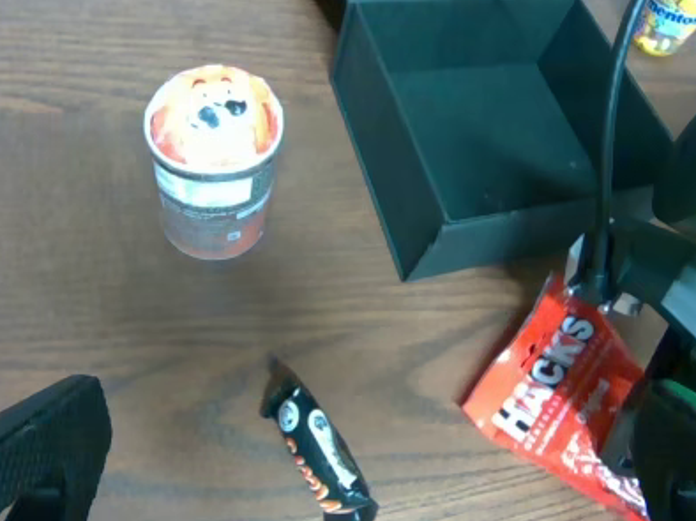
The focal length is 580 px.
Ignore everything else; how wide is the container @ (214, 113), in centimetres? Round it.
I'd say 6 centimetres.
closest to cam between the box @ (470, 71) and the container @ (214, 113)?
Pretty sure it's the container.
